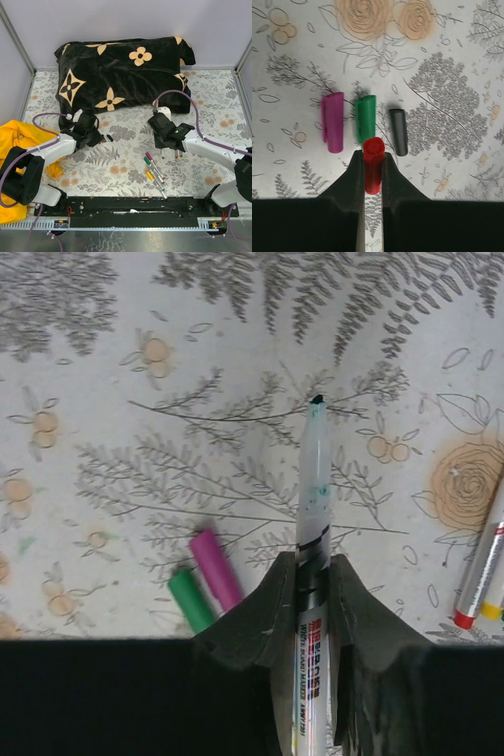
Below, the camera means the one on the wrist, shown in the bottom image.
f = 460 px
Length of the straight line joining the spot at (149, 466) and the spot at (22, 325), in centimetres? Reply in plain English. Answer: The spot at (22, 325) lies at a distance from the spot at (149, 466) of about 7.8 cm.
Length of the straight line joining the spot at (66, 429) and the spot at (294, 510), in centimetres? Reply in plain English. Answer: The spot at (294, 510) lies at a distance from the spot at (66, 429) of about 10.9 cm.
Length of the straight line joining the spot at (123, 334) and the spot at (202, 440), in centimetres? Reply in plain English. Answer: The spot at (202, 440) lies at a distance from the spot at (123, 334) of about 5.5 cm.
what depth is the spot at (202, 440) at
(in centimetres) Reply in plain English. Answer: The distance between the camera and the spot at (202, 440) comes out to 20.9 cm.
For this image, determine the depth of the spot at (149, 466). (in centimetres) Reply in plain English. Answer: The range from the camera to the spot at (149, 466) is 21.6 cm.
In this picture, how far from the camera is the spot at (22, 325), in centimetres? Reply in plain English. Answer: The depth at the spot at (22, 325) is 20.9 cm.
